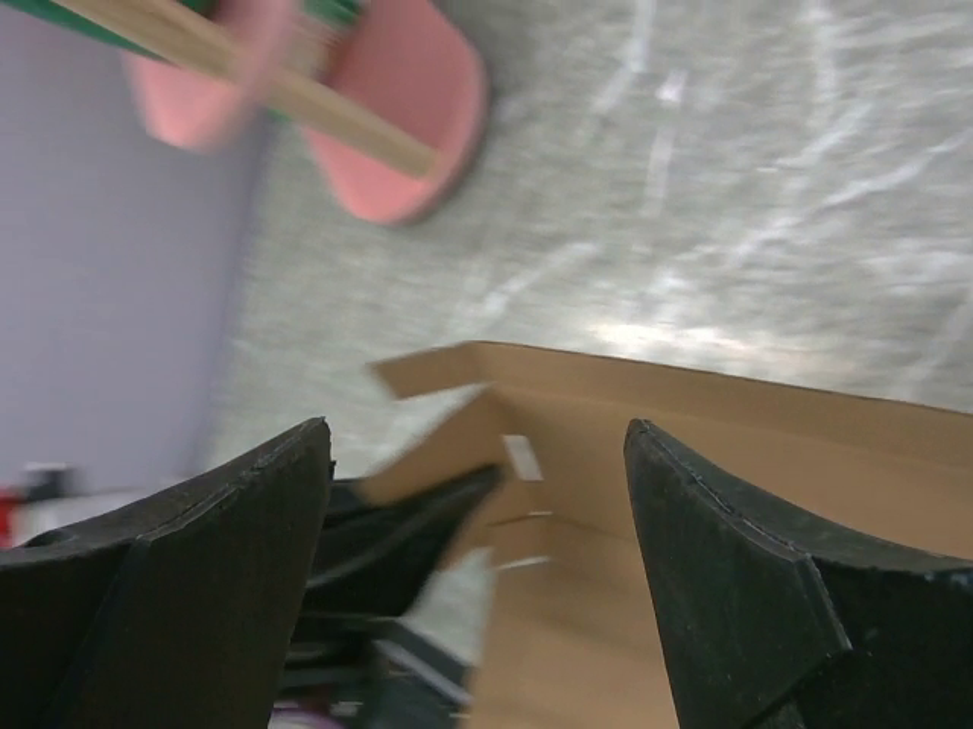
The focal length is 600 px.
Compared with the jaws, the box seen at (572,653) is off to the right.
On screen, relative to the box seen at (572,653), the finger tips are higher.
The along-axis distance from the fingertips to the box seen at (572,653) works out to 6 mm.
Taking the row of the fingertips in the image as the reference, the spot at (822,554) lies below it.
